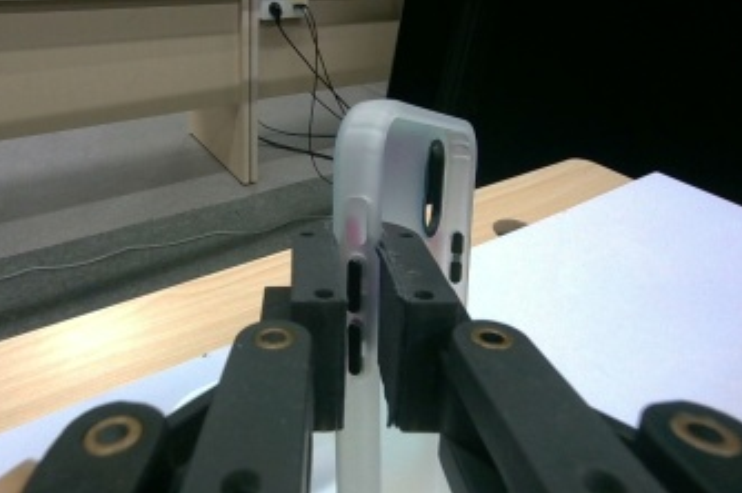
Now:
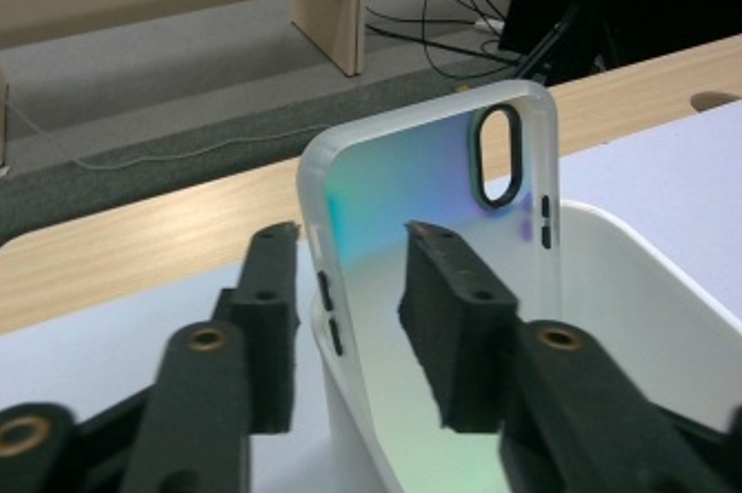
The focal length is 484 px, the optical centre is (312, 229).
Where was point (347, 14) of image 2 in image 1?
[241, 130]
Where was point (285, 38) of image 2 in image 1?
[184, 148]
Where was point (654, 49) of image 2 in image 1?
[496, 166]
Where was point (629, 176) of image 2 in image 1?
hidden
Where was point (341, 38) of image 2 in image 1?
[236, 151]
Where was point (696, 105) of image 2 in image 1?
[497, 230]
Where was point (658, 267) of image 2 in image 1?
hidden
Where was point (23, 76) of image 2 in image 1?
out of view
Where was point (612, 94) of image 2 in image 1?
hidden
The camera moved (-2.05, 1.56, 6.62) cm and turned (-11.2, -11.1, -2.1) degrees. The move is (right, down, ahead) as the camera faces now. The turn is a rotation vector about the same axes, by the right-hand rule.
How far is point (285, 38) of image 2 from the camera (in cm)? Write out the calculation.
Match in image 1: (184, 148)
Lens distortion: small
With the camera's turn undone = (184, 148) rotated by (11.2, 11.1, 2.1) degrees = (282, 47)
Disparity in y = 47 - 38 = 9 px, too small to triangulate
Depth by eye ≈ 195.4 cm
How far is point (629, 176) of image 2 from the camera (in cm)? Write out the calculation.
Match in image 1: hidden, so can't triangulate
Depth by eye ≈ 29.8 cm
